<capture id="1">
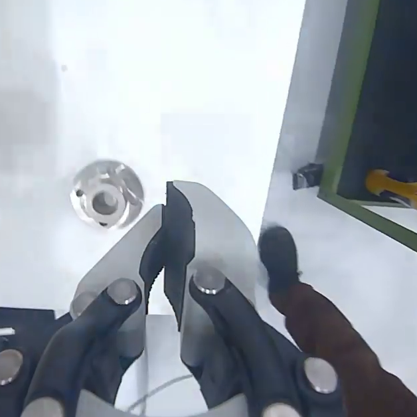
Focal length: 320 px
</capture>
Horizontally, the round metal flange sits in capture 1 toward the left.
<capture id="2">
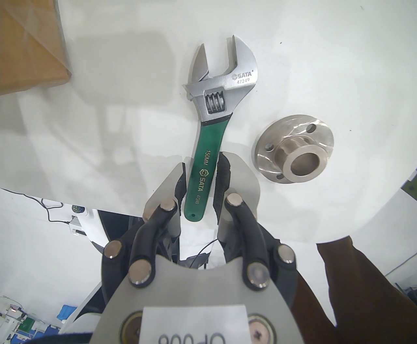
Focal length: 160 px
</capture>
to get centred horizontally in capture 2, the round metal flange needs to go left.
